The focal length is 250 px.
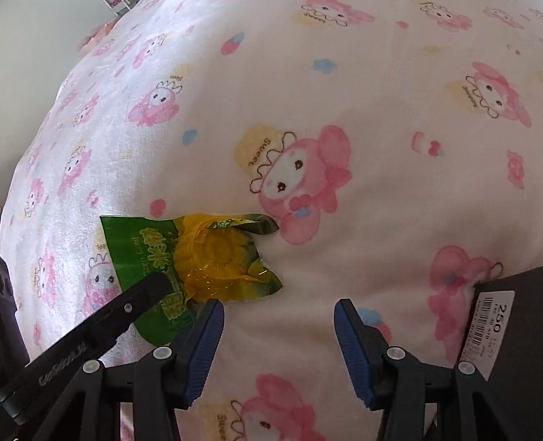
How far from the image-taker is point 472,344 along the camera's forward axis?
0.104 metres

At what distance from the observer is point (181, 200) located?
7.93 inches

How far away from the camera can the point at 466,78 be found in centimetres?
15.6

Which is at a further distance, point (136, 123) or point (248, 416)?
point (136, 123)

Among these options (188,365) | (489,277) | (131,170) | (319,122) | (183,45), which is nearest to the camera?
(188,365)

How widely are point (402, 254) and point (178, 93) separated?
0.876ft

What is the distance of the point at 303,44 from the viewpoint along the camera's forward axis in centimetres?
19.1

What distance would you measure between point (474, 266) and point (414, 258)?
0.044 meters

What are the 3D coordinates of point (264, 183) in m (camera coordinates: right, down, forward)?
(-0.005, -0.027, 0.180)

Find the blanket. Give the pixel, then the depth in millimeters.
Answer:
(363, 80), 173 millimeters

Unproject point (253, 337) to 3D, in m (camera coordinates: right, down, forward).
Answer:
(-0.012, 0.075, 0.151)

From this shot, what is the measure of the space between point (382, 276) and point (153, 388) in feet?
0.432

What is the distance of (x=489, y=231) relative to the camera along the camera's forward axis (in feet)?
0.400

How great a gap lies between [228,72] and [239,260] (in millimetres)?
182

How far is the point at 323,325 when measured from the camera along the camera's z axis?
0.461 ft

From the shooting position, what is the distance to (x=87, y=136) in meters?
0.301

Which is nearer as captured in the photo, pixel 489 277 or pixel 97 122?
pixel 489 277

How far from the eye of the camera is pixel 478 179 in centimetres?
13.2
